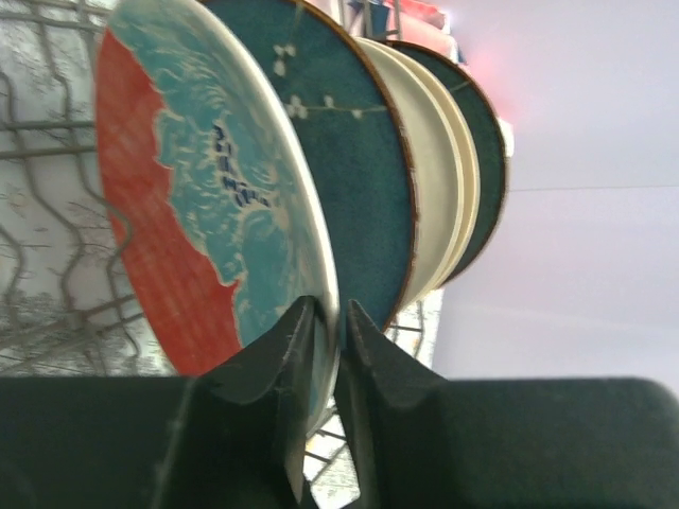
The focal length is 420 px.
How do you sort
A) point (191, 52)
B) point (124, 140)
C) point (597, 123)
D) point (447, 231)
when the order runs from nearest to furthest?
point (191, 52), point (124, 140), point (447, 231), point (597, 123)

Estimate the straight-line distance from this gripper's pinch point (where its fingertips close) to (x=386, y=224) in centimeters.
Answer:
5.7

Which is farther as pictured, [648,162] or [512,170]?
[512,170]

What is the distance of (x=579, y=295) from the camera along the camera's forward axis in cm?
69.8

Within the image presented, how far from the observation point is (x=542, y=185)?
77.0 centimetres

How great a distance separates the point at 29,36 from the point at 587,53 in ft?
1.736

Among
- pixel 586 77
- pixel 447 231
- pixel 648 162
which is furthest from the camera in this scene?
pixel 648 162

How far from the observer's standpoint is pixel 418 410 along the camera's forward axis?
0.040 meters

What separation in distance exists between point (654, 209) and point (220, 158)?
2.505 feet

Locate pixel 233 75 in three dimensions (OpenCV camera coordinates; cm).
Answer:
(-3.6, -6.7, 15.2)

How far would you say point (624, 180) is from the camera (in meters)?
0.693

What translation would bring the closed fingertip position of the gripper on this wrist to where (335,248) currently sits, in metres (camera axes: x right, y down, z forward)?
(0.004, -0.023, 0.071)

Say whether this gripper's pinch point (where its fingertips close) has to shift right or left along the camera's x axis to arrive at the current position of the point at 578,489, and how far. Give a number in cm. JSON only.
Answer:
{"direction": "right", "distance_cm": 1.8}

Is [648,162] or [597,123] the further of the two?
[648,162]

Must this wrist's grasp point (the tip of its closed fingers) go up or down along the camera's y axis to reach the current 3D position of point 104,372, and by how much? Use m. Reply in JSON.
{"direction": "down", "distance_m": 0.059}

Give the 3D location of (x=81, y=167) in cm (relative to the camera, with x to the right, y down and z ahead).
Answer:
(-15.8, -5.8, 26.0)

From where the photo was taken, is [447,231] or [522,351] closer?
[447,231]

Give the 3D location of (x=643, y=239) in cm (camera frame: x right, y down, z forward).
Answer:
(51.2, -3.2, 67.4)

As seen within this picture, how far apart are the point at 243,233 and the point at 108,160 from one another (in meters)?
0.118

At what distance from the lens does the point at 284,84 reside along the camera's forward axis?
0.211m

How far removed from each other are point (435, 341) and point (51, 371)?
0.668 m

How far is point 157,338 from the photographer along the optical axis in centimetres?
28.3

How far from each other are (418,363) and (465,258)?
256 mm

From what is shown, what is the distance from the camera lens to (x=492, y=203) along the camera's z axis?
30.9 cm

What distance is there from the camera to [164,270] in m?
0.257

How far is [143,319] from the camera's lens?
11.82 inches

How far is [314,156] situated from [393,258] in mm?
71
